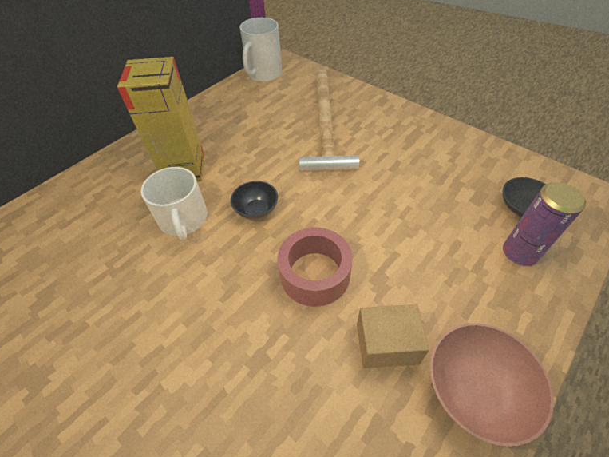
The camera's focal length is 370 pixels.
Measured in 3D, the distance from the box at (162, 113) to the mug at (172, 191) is 134 mm.
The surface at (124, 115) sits 875 mm from the camera.
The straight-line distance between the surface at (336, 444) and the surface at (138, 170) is 583 mm.
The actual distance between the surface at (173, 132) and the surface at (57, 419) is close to 422 mm.
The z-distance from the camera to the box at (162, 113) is 568 mm.
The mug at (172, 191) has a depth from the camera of 640 mm.
